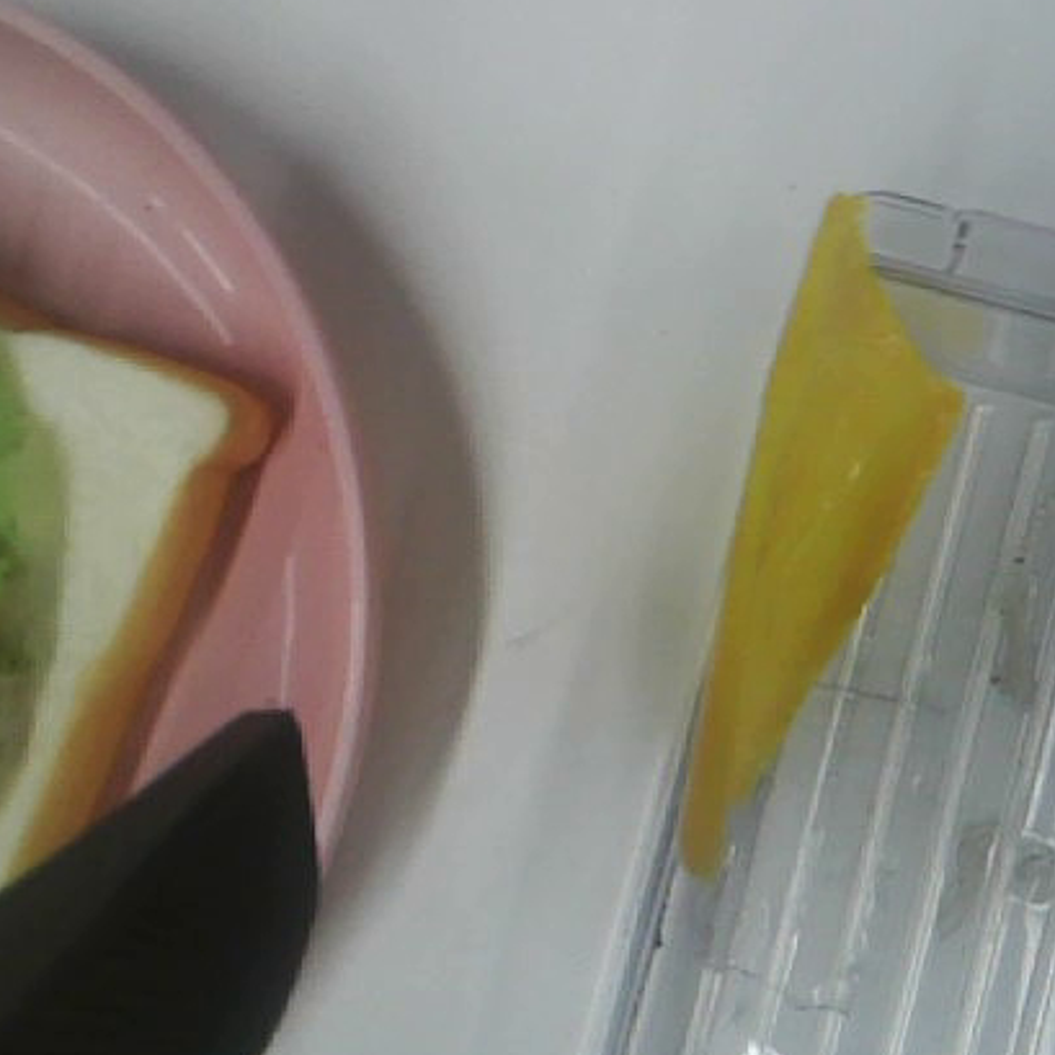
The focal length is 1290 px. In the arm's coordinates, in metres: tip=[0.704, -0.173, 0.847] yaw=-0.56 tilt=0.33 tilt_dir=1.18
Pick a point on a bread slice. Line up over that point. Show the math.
Bread slice: at (153, 437)
Where the gripper would land: (705, 699)
Offset right in the image ≈ -0.088 m
Offset up in the image ≈ 0.029 m
Image right, in the arm's axes = (cos(yaw), sin(yaw)) = (cos(-0.56), sin(-0.56)) = (0.847, -0.531)
Image up, in the arm's axes = (-sin(yaw), cos(yaw)) = (0.531, 0.847)
Move = offset right × image right + offset up × image up = -0.088 × (0.847, -0.531) + 0.029 × (0.531, 0.847) = (-0.059, 0.071) m
New position = tip + move = (0.704, -0.173) + (-0.059, 0.071) = (0.645, -0.102) m
Length of the move = √((-0.059)² + 0.071²) = 0.092 m
Lined up before moving (within 0.02 m)? 0.092 ≥ 0.02, so no
